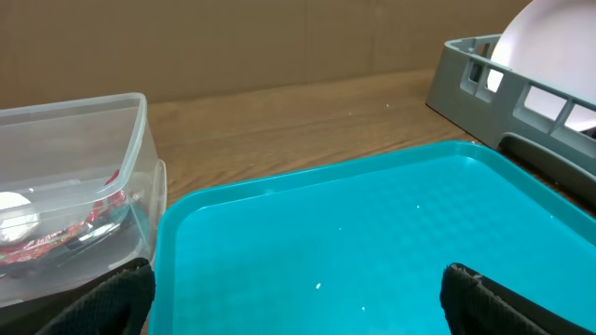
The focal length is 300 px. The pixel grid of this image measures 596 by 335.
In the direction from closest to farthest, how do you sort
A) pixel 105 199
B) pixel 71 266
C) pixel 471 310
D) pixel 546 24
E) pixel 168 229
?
pixel 471 310 < pixel 105 199 < pixel 71 266 < pixel 168 229 < pixel 546 24

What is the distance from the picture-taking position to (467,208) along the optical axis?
0.328 metres

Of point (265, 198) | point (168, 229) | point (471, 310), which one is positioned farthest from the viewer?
point (265, 198)

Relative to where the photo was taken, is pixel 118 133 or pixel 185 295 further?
pixel 118 133

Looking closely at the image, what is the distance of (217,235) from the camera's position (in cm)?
30.8

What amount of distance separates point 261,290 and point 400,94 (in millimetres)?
459

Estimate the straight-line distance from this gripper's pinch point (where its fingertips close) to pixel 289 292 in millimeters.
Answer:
176

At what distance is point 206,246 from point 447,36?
0.652 m

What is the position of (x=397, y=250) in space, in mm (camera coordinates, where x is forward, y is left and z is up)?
(287, -93, -78)

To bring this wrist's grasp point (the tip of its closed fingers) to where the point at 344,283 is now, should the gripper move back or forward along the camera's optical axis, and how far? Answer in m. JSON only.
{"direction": "forward", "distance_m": 0.166}

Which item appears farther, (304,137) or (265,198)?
(304,137)

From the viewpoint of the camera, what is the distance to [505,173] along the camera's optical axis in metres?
0.367

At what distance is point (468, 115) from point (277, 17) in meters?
0.366

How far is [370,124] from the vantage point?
489 millimetres

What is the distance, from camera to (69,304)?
0.208 feet

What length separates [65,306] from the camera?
0.205 feet

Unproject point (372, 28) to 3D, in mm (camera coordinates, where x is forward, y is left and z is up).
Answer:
(600, -147, 280)

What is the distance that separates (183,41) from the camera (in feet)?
1.746

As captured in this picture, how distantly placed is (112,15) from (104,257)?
1.398 feet

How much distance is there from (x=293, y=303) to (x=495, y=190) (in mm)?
269

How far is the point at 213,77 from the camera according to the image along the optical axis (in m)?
0.580

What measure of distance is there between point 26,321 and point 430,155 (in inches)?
16.37

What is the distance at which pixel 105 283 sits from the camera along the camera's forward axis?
73 millimetres

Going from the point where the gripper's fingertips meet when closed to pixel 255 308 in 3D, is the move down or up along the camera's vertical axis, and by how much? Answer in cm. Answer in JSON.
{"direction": "down", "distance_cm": 8.0}

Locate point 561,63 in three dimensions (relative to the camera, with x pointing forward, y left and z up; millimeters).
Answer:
(377, -330, 132)

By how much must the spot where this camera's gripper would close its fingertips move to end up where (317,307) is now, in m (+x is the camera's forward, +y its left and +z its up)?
(0.150, -0.016, -0.079)
